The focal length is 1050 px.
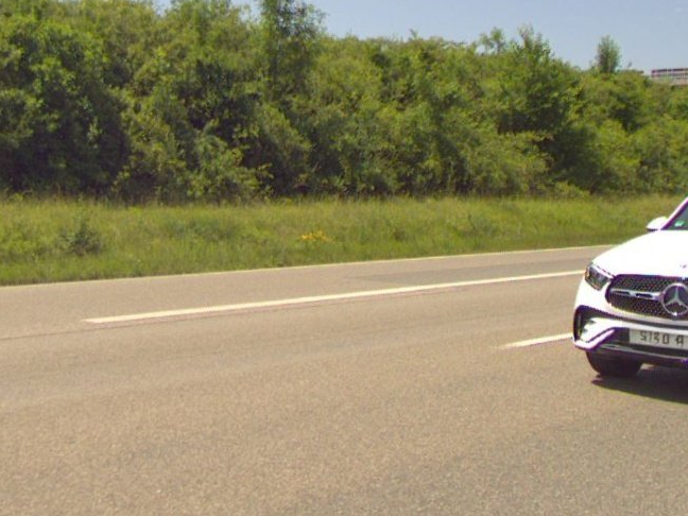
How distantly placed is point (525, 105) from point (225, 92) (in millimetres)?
16077

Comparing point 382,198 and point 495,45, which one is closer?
point 382,198

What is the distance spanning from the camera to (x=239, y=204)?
2376cm

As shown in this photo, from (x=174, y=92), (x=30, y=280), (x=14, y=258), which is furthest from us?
(x=174, y=92)

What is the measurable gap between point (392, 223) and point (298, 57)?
7.38 meters

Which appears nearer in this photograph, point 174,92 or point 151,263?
point 151,263

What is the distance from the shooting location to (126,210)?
78.9ft

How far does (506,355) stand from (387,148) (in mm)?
25045

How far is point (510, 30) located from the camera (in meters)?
48.7

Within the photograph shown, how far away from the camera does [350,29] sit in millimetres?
41616

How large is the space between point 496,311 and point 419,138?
2304cm

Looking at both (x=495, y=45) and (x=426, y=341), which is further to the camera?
(x=495, y=45)

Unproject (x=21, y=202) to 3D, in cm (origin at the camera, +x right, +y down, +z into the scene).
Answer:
(-709, -116, 2254)

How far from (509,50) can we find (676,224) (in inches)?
1575

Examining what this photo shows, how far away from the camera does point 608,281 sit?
8651 mm

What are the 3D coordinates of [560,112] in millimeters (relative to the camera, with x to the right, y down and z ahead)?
(8433, -5629, 43881)

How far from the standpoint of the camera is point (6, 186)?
2337cm

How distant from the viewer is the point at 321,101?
35.9 meters

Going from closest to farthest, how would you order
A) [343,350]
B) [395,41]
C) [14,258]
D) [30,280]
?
[343,350], [30,280], [14,258], [395,41]

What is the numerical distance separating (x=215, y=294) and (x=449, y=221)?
16361 millimetres

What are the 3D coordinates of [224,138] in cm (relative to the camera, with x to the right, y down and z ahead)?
(-344, -329, 3016)

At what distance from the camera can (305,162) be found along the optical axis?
1236 inches

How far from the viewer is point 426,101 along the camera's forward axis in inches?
1402
